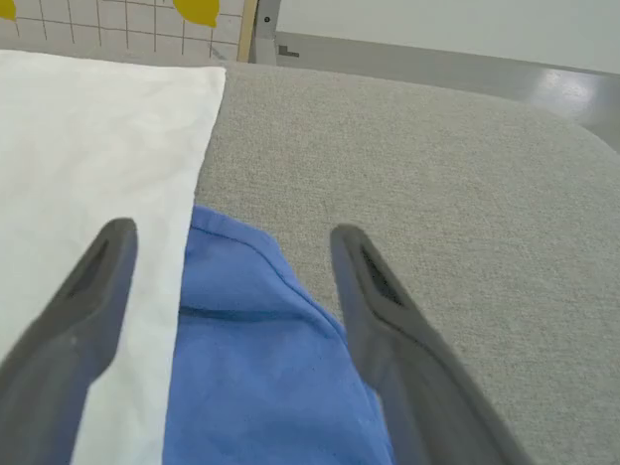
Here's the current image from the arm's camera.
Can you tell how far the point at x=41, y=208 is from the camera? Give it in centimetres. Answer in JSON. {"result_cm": 20}
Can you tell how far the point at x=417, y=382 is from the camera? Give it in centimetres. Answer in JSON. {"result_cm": 8}
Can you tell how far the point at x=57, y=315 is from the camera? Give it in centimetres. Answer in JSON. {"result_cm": 8}
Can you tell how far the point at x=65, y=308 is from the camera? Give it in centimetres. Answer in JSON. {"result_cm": 8}
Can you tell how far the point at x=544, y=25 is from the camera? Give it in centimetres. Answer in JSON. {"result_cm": 104}
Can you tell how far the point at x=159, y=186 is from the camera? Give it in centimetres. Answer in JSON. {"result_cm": 22}
